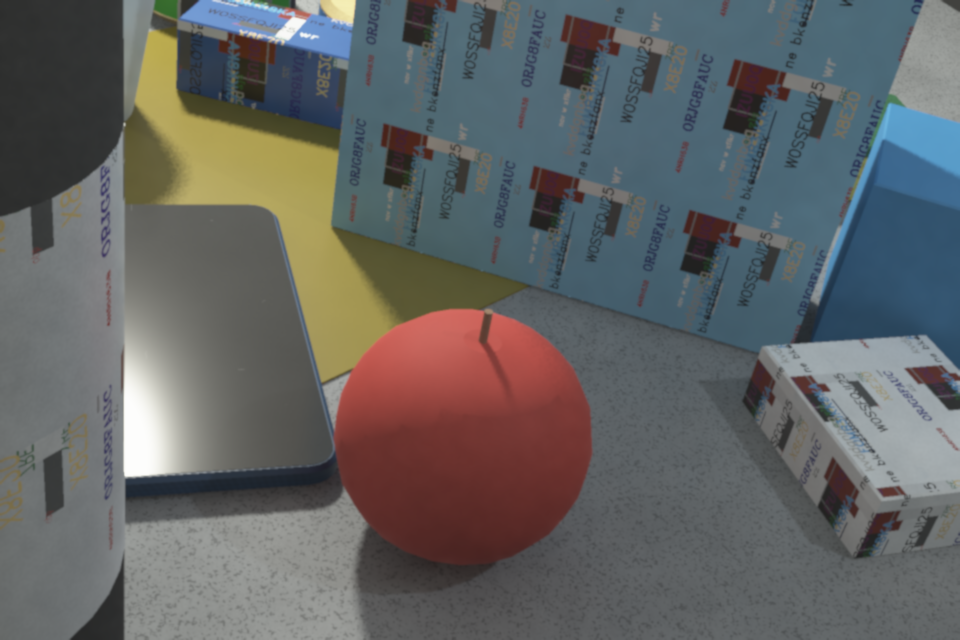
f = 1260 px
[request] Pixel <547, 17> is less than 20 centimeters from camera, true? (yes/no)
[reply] No.
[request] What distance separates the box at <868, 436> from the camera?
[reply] Roughly 41.6 centimeters.
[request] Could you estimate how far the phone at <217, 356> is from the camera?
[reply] Roughly 42.3 centimeters.
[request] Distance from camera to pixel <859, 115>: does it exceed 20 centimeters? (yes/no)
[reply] Yes.
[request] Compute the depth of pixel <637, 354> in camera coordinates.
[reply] Roughly 48.0 centimeters.
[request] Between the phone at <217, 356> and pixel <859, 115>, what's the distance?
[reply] Roughly 23.3 centimeters.
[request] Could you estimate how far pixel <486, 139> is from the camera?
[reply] Roughly 47.5 centimeters.
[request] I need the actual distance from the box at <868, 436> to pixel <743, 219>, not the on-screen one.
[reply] Roughly 9.5 centimeters.
